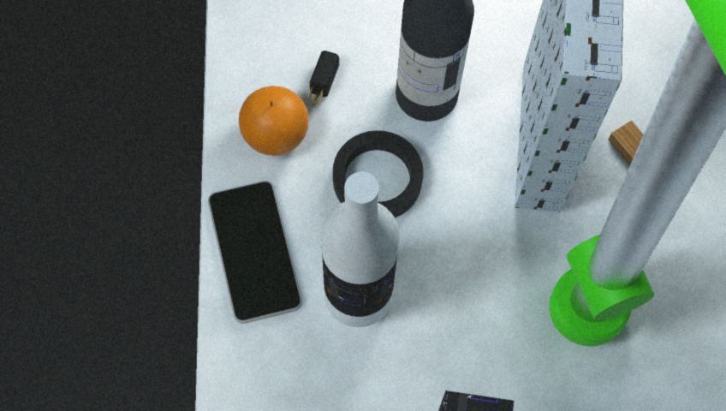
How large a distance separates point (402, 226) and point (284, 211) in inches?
5.41

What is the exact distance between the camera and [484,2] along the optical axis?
1.404 m

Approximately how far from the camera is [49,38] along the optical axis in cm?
238.3

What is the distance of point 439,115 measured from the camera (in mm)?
1329

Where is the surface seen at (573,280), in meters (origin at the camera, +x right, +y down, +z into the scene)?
(0.230, 0.082, 1.228)

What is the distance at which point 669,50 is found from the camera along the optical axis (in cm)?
138.1

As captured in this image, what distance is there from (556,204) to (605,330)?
0.157 metres

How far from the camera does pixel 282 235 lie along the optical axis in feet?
4.172

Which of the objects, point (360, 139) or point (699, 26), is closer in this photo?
point (699, 26)

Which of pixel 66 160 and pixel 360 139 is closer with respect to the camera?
pixel 360 139

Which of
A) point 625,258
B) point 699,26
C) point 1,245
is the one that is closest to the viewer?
point 699,26

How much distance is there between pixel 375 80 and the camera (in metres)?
1.360

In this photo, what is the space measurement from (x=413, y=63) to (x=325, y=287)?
263mm

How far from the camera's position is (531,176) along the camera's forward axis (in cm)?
121.4

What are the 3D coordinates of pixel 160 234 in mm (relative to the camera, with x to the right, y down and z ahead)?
(-400, 57, 2216)

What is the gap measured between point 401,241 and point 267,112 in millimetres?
211

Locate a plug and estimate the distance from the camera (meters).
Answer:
(324, 75), 1.327 meters

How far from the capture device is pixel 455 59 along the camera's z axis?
1217 mm
